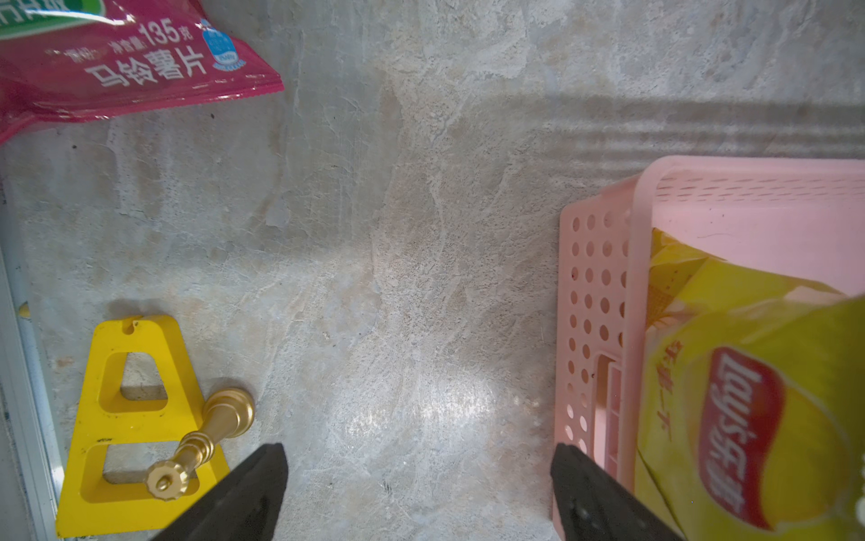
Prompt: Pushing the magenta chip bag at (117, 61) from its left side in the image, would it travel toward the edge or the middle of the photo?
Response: The middle

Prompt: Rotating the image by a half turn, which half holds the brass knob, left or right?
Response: Right

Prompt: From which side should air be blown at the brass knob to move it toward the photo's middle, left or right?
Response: Left

